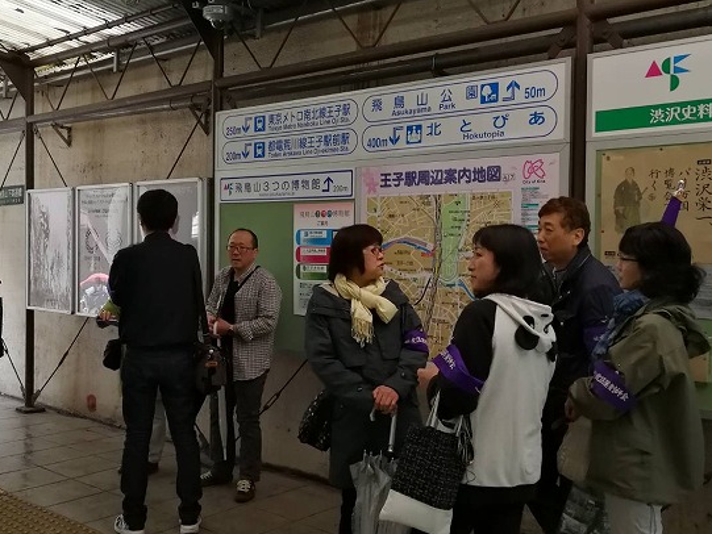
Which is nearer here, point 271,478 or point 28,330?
point 271,478

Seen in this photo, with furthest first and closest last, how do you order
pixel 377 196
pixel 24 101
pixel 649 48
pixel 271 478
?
pixel 24 101, pixel 271 478, pixel 377 196, pixel 649 48

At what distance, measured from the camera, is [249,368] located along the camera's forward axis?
438 cm

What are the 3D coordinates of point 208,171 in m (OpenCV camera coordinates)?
(-1.18, -0.76, 5.62)

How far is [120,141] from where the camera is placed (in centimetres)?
638

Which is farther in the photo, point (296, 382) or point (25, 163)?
point (25, 163)

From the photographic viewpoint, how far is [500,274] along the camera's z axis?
2184 mm

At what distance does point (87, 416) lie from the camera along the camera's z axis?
21.7 ft

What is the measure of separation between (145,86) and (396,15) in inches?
105

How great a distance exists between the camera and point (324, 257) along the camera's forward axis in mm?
4327

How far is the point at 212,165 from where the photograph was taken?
5.43 meters

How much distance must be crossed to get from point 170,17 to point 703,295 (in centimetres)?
437

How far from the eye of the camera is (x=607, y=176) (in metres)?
3.32

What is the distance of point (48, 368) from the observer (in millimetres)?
7151

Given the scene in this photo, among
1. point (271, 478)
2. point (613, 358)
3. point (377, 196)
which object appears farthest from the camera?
point (271, 478)

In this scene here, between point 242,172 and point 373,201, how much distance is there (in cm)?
111

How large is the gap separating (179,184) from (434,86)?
2.41m

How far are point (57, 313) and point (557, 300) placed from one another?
18.6 feet

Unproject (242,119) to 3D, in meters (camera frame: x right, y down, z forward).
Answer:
(-0.76, -1.00, 4.73)

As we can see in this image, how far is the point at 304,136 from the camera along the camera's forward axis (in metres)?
4.38

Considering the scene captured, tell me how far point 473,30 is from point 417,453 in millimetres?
2521

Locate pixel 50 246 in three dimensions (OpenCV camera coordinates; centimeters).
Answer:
(-286, -19, 650)

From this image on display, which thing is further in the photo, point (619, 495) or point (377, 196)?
point (377, 196)
